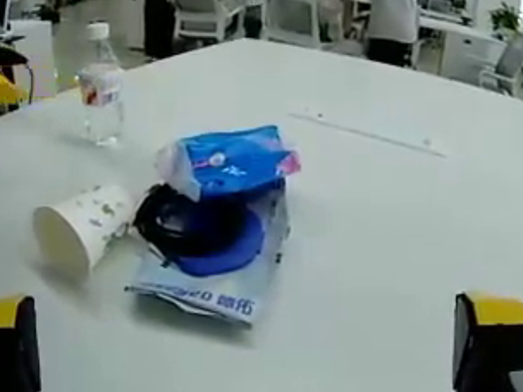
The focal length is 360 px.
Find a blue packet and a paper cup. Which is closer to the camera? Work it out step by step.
Blue packet: at (219, 164), depth: about 35.7 cm
Paper cup: at (73, 229), depth: about 26.6 cm
Comparison: 26.6 < 35.7
Answer: paper cup
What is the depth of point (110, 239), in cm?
30.5
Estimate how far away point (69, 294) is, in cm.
26.9
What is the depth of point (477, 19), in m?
4.48
